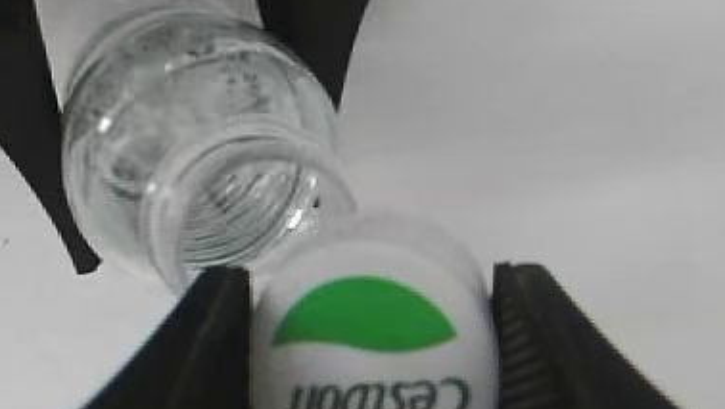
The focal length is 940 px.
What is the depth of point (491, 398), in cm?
10.5
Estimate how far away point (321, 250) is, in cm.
10.5
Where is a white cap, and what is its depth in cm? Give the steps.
Location: (374, 383)
Edge pixels: (252, 359), (495, 359)
Size in pixels = 495 - 252 = 243 px
True size ~ 2.7 cm
Distance from the camera = focal length * true size / size in pixels = 940 * 2.7 / 243 = 10.4 cm
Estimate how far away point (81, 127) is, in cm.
19.2
